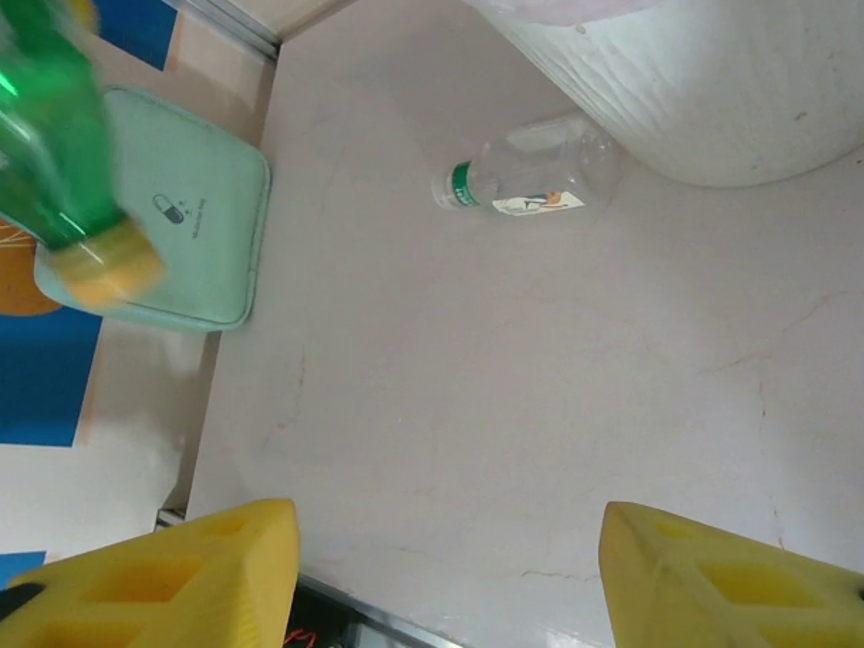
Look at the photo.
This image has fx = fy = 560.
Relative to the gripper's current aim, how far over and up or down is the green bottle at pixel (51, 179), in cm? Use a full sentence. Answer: Move 12 centimetres to the left and 4 centimetres up to align with the green bottle at pixel (51, 179).
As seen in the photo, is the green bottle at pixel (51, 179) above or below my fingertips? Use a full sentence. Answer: In the photo, the green bottle at pixel (51, 179) is above the fingertips.
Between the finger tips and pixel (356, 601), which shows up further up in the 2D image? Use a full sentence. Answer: In the 2D image, the finger tips appear further up.
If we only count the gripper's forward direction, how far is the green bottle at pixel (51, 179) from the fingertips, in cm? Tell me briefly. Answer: Approx. 10 centimetres.
